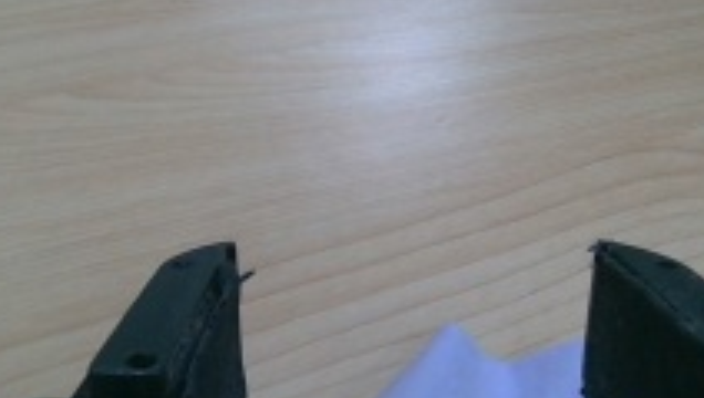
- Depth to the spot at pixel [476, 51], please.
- 0.314 metres or so.
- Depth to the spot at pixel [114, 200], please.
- 0.232 metres or so.
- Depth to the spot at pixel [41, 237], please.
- 0.219 metres or so.
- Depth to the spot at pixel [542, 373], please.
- 0.197 metres or so.
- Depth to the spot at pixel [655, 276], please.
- 0.090 metres or so.
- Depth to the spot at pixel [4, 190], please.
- 0.231 metres or so.
